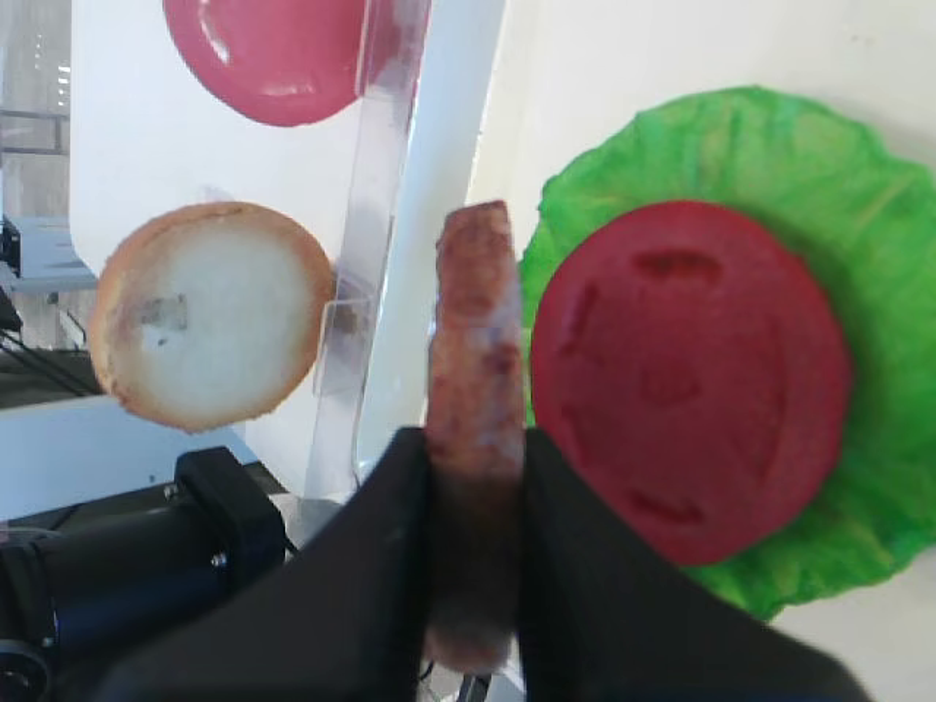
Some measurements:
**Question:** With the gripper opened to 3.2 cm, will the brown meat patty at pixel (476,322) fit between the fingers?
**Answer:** yes

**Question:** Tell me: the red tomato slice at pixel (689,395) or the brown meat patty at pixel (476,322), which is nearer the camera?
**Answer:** brown meat patty

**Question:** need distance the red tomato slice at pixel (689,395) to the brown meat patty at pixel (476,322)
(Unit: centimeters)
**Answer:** 7.7

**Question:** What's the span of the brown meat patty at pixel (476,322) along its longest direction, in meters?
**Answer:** 0.078

